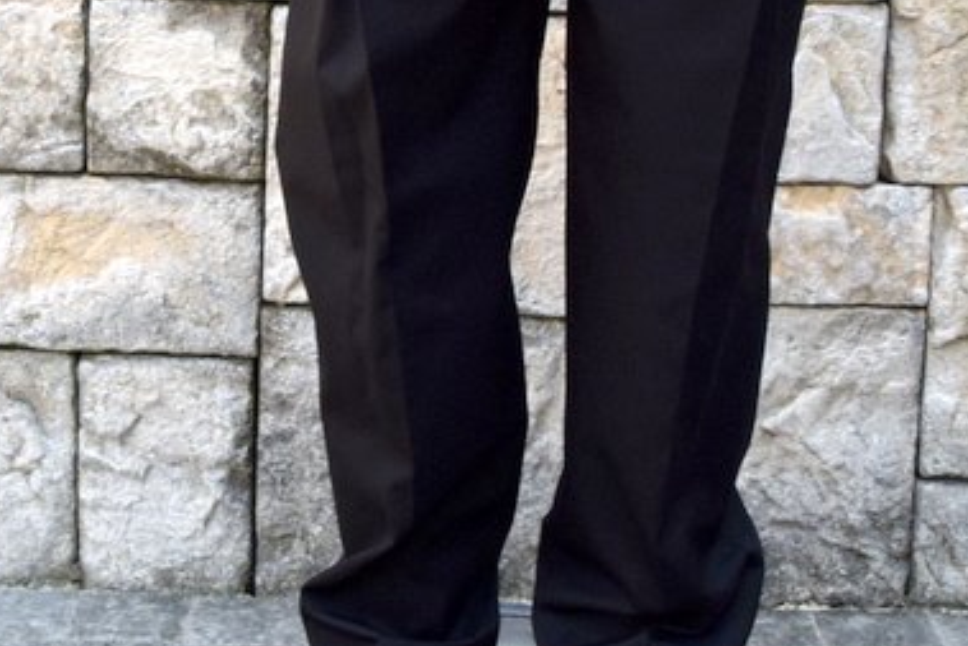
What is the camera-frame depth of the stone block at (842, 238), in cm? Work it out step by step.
Opposite edges: (771, 246), (930, 246)
True size across the line of sight ≈ 20.3 cm
Size in the image = 930 - 771 = 159 px
Focal length ≈ 2230 px
Distance = focal length * true size / size in the image = 2230 * 20.3 / 159 = 284.7 cm
